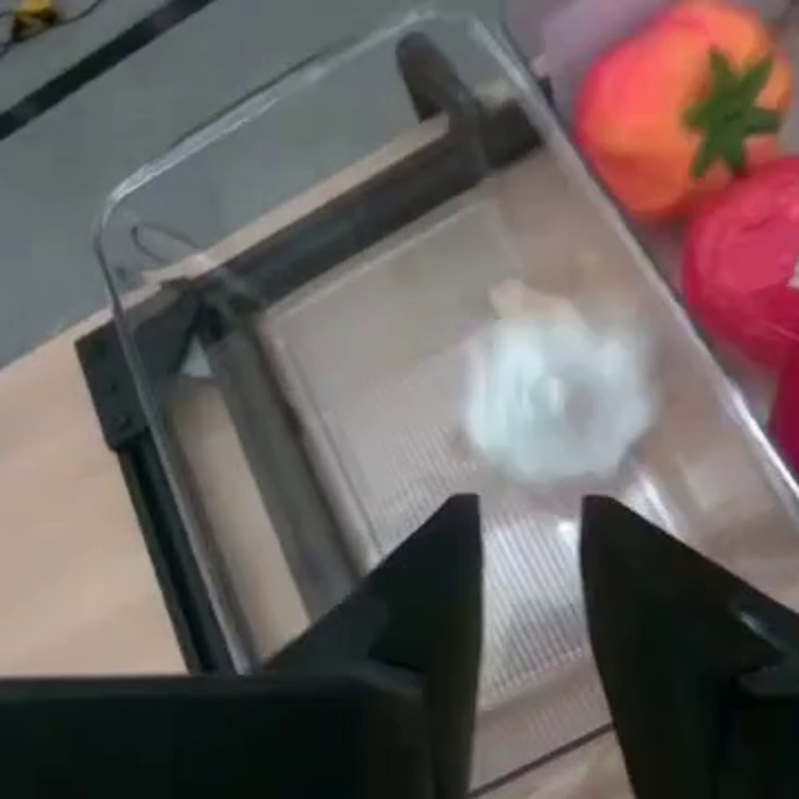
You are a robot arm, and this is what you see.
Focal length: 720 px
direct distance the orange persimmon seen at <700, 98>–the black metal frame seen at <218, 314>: 8.9 inches
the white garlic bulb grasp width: 3.2 inches
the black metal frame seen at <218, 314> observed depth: 13.3 inches
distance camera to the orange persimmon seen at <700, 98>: 10.0 inches
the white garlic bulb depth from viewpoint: 11.9 inches
